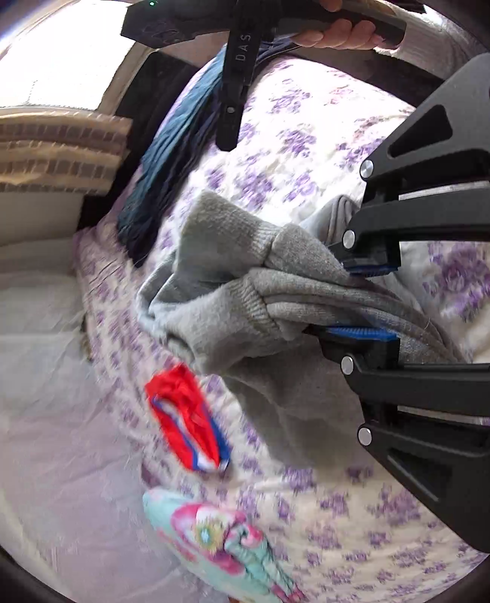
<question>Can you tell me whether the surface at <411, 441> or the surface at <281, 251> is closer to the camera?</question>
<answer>From the camera's viewpoint, the closer of the surface at <411, 441> and the surface at <281, 251> is the surface at <411, 441>.</answer>
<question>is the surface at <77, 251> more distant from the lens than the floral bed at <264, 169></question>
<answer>yes</answer>
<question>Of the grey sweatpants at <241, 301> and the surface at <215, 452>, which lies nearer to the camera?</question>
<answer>Of the surface at <215, 452> and the grey sweatpants at <241, 301>, the one nearer the lens is the grey sweatpants at <241, 301>.</answer>
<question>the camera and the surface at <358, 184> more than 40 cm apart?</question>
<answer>no</answer>
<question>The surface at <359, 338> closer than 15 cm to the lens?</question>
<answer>yes</answer>
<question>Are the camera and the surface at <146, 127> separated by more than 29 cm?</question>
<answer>yes</answer>
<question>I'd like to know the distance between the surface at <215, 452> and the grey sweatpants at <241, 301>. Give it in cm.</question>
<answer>From the surface at <215, 452> to the grey sweatpants at <241, 301> it is 35.8 cm.</answer>
